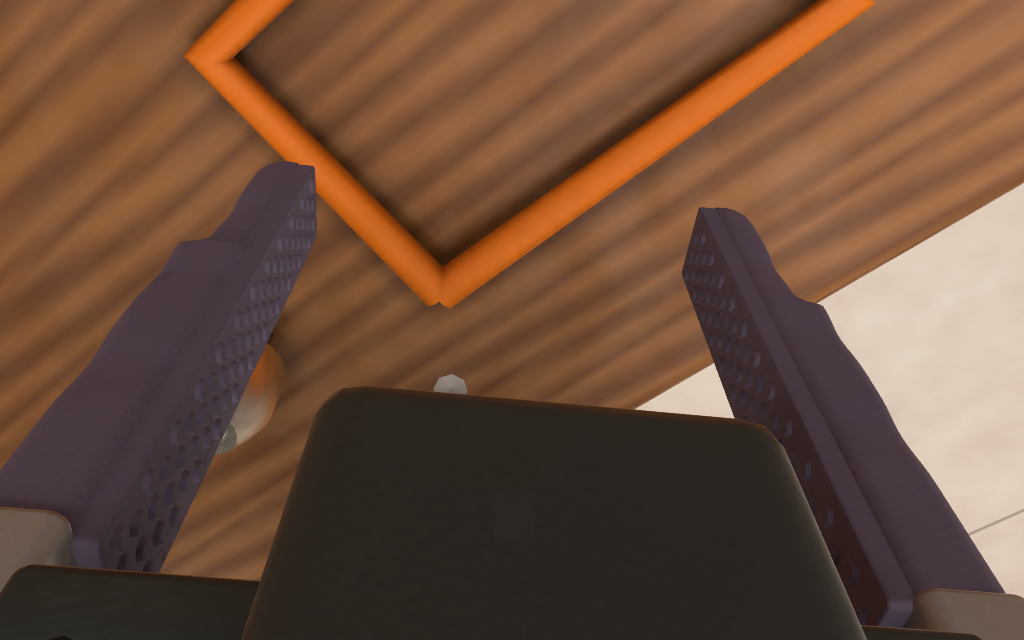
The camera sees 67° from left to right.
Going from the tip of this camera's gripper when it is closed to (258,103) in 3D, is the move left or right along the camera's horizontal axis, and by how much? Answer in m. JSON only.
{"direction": "left", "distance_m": 0.086}

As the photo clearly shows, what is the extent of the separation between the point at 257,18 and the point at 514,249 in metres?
0.119

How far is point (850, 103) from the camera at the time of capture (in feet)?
0.926

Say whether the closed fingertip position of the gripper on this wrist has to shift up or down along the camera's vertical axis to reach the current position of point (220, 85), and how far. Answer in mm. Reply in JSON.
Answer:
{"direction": "up", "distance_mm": 58}

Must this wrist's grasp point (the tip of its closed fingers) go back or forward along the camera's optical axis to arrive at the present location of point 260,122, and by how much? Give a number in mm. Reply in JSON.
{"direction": "forward", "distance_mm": 102}

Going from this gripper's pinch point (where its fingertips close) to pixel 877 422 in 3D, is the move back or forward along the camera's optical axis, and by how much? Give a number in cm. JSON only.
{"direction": "back", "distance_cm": 6.0}

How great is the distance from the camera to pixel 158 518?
0.294 feet

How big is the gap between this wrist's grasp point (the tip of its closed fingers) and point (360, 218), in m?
0.135

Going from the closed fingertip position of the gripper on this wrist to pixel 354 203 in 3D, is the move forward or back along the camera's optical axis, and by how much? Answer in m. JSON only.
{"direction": "forward", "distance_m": 0.120}

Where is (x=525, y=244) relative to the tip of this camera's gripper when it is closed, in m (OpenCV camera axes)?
(0.007, -0.008, 0.128)

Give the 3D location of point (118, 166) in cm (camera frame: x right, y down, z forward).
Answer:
(-15.0, -5.8, 29.5)

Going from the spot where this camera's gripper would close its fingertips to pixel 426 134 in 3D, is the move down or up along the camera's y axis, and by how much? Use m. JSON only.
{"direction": "up", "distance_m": 0.048}

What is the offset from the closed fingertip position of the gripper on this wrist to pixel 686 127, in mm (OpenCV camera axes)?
(62, -46, 104)

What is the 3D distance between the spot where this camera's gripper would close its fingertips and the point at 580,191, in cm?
12.3

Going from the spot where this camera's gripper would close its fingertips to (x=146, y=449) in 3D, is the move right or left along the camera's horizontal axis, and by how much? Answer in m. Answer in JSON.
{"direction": "left", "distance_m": 0.040}

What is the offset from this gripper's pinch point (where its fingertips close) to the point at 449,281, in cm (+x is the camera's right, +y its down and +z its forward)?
(-2.3, 0.6, 13.8)

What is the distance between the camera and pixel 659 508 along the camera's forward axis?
0.044 meters

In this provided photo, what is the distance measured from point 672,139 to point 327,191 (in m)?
0.126

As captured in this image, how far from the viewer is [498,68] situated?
27.5cm
